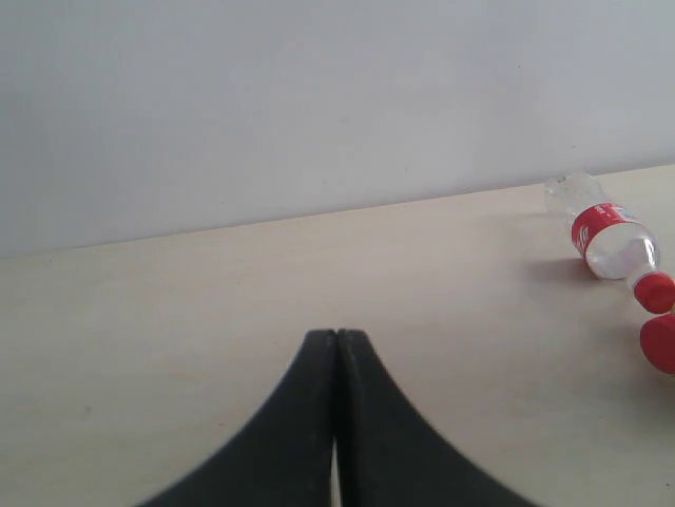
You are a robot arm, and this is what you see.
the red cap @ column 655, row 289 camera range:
0.399 meters.
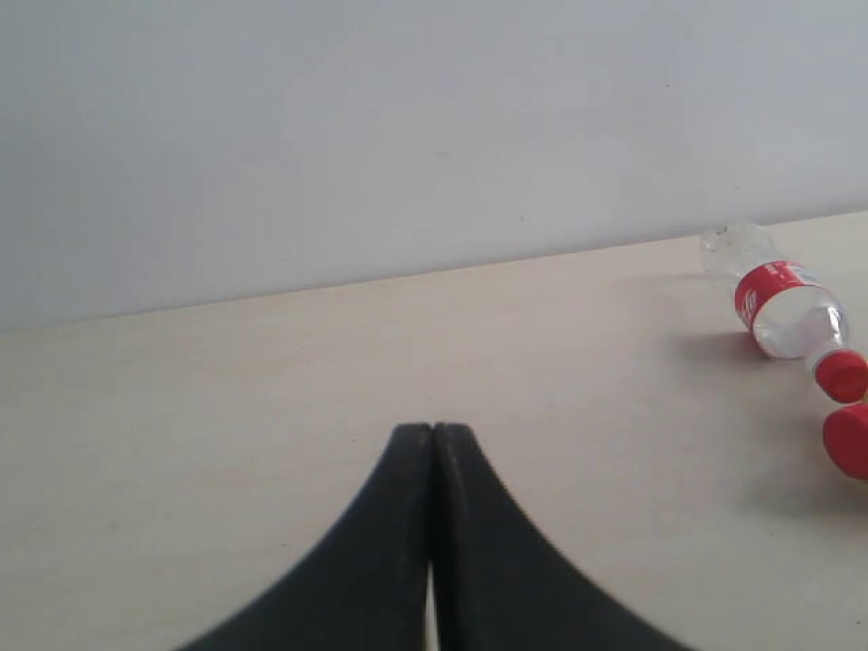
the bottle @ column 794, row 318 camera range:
0.478 meters.
